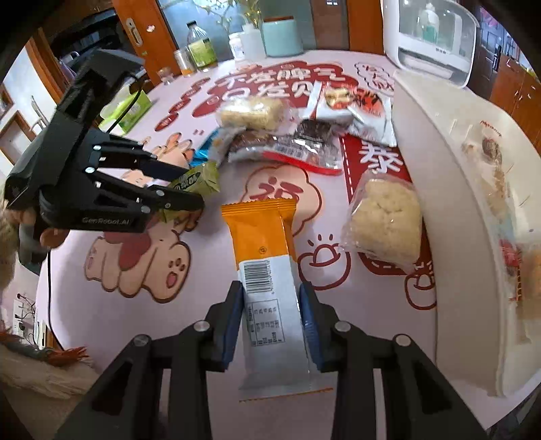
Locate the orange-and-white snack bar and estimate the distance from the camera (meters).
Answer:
(267, 288), 0.108 meters

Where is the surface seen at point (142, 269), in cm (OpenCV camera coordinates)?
(-13.8, 3.9, 18.9)

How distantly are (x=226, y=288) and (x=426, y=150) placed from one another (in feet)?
0.69

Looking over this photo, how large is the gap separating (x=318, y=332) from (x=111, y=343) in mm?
227

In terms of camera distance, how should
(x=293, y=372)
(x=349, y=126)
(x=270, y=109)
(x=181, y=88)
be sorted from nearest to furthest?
(x=293, y=372), (x=349, y=126), (x=270, y=109), (x=181, y=88)

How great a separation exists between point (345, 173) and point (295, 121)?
0.12 metres

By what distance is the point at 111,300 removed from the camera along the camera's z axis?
0.18 m

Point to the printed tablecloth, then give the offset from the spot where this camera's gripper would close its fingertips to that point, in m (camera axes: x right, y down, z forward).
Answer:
[112,315], offset (-0.182, 0.057, 0.041)

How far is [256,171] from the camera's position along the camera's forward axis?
21.9cm

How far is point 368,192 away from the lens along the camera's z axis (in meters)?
0.15

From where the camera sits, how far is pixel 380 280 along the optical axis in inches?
5.71

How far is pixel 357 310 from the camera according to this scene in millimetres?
139

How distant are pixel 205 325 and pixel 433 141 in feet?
0.64

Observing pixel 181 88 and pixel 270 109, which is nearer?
pixel 270 109

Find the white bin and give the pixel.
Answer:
(450, 217)

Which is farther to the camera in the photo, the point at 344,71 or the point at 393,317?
the point at 344,71

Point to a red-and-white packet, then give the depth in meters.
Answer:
(355, 110), 0.188 meters

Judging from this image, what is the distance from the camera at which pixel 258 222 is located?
125 millimetres

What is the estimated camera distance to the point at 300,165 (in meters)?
0.21

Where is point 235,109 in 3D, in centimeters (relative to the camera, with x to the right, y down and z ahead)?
(-4.8, -16.8, 24.2)

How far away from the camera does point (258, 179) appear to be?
0.21m
